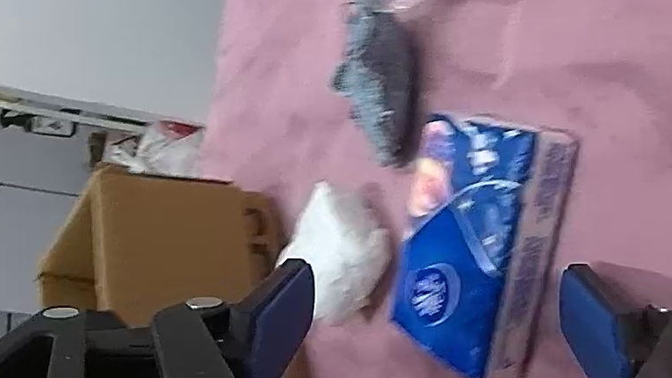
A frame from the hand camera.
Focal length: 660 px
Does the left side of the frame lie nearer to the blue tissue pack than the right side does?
No.
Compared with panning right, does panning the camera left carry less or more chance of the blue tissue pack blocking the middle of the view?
Less.
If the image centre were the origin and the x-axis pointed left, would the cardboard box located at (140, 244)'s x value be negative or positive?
Positive.
